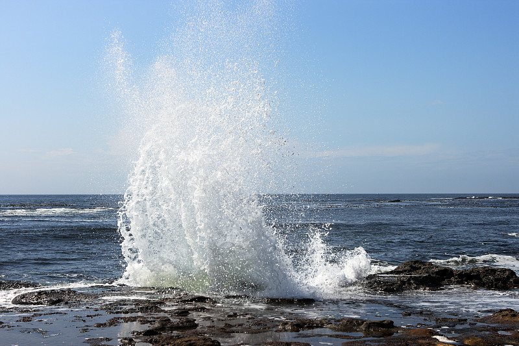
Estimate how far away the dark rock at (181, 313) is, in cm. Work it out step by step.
Endpoints: (172, 312), (189, 312)
Actual span ~ 35.0 cm
Span in pixels = 189 - 172 = 17 px
Focal length ~ 440 px
Depth = focal length * actual span / span in pixels = 440 * 35.0 / 17 = 905.9 cm
